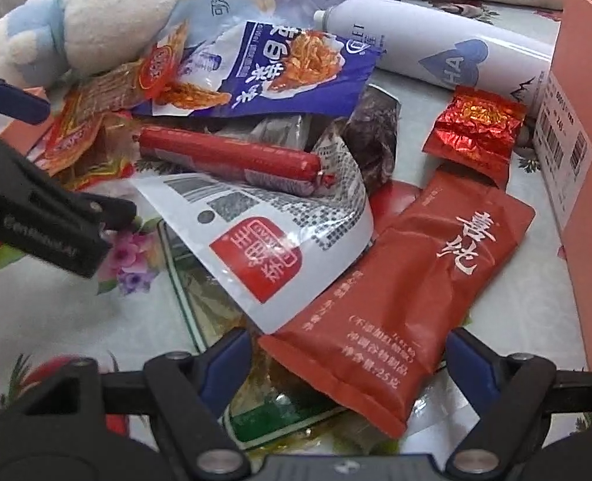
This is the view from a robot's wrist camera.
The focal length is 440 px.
Question: depth of the red-orange sachet @ x=401, y=303
In cm, please. Leave out the unit.
Answer: 16.6

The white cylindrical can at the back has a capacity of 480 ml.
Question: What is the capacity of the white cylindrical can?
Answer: 480 ml

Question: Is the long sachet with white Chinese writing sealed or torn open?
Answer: Sealed

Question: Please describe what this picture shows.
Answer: A dark gripper reaches toward a pile of colourful snack packets on a floral-patterned surface, with a white cylindrical can, a soft toy and a reddish box around them.

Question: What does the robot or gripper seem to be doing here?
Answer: Picking up a packaged snack

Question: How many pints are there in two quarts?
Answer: Four pints

